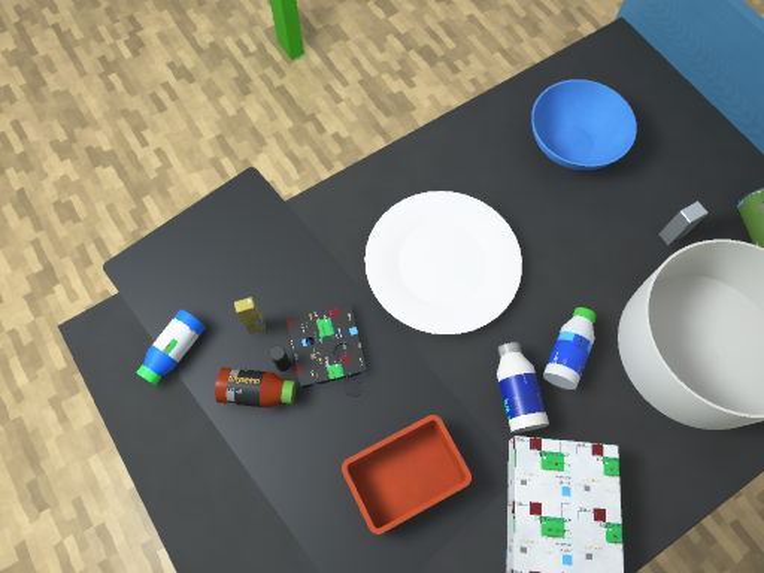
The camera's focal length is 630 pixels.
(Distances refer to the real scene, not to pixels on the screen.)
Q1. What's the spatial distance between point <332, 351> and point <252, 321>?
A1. 11.6 cm

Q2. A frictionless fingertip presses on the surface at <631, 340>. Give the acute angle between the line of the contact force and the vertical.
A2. 88°

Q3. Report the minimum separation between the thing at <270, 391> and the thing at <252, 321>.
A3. 5.8 cm

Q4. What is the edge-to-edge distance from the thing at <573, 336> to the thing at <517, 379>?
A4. 1.2 cm

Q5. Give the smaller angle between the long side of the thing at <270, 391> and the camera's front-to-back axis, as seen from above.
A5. 85°

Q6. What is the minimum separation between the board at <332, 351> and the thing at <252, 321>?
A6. 3.2 cm

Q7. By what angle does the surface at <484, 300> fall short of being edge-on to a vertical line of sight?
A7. 75°

